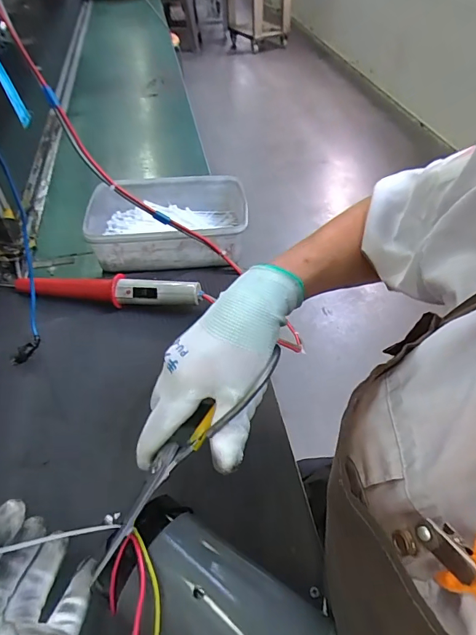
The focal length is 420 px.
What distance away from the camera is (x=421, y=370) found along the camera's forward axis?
213 mm

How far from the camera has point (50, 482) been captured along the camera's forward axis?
0.394 metres

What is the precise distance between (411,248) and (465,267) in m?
0.111

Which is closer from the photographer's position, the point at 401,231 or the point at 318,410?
the point at 401,231

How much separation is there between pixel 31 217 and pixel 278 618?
0.687 metres

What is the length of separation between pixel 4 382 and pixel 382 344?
1138 millimetres

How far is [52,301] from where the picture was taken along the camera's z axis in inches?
22.13

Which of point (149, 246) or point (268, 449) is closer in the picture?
point (268, 449)

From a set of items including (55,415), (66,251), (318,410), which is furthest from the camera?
(318,410)

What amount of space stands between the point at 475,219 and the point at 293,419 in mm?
1076

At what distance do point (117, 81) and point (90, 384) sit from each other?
1030mm

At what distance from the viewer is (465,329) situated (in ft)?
0.676

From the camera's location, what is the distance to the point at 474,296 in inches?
8.43

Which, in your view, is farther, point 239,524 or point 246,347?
point 239,524

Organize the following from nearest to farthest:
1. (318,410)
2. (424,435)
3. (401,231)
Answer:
1. (424,435)
2. (401,231)
3. (318,410)

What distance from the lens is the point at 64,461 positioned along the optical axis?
1.351 feet

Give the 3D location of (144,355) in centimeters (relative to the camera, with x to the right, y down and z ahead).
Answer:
(-11.1, 4.5, 50.4)

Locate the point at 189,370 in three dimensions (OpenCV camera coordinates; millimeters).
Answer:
(-35, 38, 302)

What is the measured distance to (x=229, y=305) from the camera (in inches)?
12.73

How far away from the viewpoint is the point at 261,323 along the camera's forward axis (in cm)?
30.5

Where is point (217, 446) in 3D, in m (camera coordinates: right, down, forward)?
(-0.014, 0.086, 0.281)

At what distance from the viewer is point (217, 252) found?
0.576 m

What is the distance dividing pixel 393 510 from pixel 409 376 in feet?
0.215
